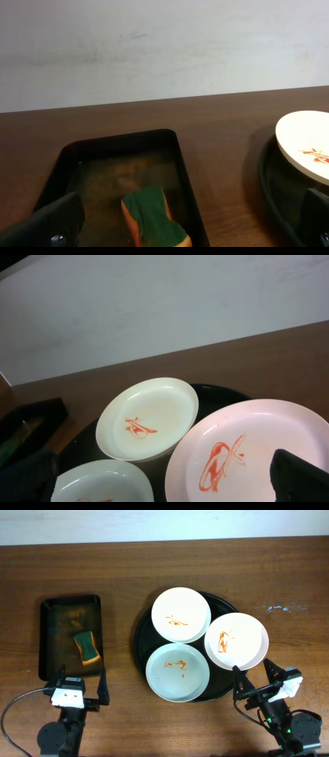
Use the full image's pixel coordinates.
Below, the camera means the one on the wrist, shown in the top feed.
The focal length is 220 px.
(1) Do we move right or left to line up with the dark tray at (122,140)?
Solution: Pretty sure it's left.
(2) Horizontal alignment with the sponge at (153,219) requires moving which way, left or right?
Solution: Looks like left.
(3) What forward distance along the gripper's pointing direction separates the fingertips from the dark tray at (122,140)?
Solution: 0.263 m.
